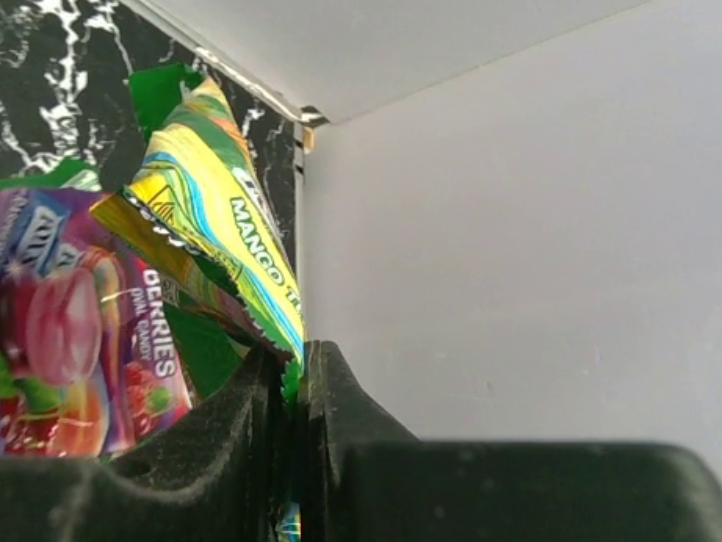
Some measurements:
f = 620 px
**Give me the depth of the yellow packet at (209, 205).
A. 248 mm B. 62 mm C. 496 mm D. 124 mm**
D.

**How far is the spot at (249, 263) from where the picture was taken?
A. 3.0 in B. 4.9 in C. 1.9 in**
B.

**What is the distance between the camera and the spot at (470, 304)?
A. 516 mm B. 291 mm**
A.

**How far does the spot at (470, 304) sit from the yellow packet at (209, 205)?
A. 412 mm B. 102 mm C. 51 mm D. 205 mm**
A.

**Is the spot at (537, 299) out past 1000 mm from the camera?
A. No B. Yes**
A.

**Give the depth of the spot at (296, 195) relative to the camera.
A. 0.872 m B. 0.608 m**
B.

